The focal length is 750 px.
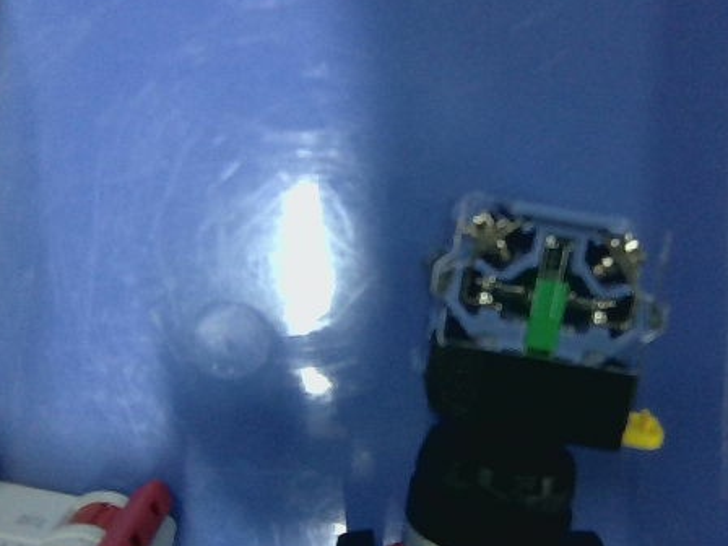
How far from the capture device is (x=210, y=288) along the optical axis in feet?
0.495

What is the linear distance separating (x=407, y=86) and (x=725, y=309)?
0.077 meters

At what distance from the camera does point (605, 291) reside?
126mm

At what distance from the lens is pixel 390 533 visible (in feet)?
0.528

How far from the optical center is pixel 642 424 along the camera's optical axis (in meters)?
0.138

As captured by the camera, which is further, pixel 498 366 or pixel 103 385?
pixel 103 385

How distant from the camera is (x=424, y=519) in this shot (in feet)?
0.426

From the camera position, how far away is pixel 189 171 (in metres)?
0.146

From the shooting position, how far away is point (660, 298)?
0.481ft

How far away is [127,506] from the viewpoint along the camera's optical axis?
0.491 ft

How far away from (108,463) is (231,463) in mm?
26

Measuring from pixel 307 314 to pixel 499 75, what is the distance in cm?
5.9

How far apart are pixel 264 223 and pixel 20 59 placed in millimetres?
53

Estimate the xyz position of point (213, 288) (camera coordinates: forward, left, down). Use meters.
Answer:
(0.151, 0.030, 0.003)

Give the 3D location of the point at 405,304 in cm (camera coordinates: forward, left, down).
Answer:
(15.0, -0.8, 0.6)

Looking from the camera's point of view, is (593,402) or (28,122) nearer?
(593,402)

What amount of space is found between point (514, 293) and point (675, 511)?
0.229 feet

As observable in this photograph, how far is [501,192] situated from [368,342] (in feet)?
0.131

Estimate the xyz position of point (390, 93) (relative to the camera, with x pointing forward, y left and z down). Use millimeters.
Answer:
(142, -5, -33)

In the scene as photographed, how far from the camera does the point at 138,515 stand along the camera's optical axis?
0.482 feet
